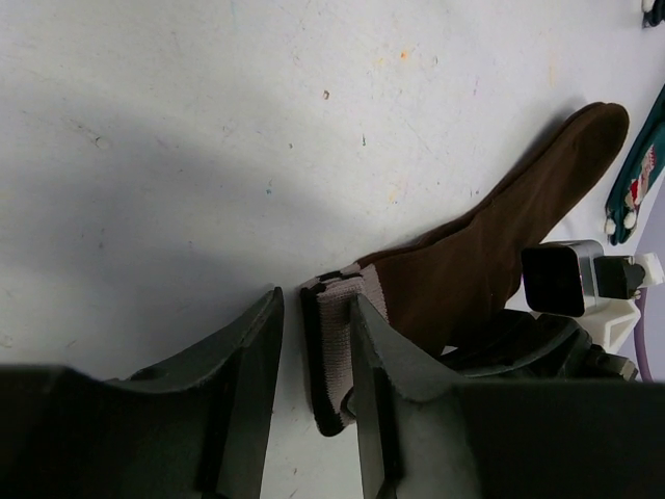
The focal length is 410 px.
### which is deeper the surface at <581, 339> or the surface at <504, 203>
the surface at <504, 203>

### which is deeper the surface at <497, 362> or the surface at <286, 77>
the surface at <497, 362>

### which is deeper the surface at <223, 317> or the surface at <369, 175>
the surface at <369, 175>

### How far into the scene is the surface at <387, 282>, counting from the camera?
approx. 7.4 in

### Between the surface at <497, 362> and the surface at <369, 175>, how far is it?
approx. 4.3 in

